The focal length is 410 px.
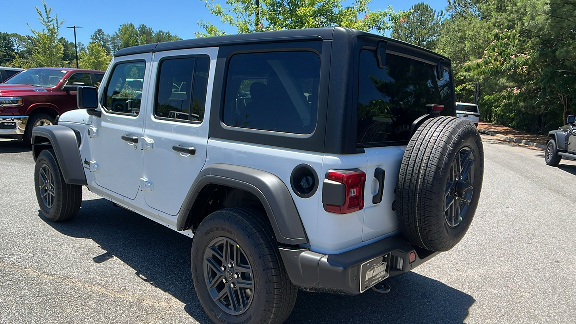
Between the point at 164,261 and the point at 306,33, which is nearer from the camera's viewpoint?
the point at 306,33

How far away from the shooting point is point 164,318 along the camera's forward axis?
2.96m

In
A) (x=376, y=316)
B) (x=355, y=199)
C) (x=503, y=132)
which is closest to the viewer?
(x=355, y=199)

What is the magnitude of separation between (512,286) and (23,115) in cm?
1024

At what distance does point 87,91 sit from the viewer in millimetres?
3997

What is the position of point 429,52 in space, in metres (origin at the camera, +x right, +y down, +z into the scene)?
(1.10, -0.85, 3.22)

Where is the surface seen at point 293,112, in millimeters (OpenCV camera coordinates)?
(35, -309, 2550)

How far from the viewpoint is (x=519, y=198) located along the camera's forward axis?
7.30m

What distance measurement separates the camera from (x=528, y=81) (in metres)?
17.5

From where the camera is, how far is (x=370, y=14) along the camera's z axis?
16573mm

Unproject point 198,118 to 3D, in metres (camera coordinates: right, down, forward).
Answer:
(-0.68, -0.33, 3.08)

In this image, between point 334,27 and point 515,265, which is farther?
point 515,265

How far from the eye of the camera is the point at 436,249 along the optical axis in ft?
8.90

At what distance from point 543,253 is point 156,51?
181 inches

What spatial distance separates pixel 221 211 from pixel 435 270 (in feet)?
8.04

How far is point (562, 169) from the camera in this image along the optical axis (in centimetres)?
1116

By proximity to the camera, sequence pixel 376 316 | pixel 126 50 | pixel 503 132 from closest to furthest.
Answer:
1. pixel 376 316
2. pixel 126 50
3. pixel 503 132

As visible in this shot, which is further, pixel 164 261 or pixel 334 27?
pixel 164 261

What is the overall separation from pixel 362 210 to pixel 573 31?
47.5 feet

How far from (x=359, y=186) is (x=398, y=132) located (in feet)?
2.19

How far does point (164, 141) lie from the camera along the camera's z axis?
3281 mm

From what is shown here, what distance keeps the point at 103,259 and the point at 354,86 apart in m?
3.03

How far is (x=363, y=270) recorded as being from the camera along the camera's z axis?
238cm
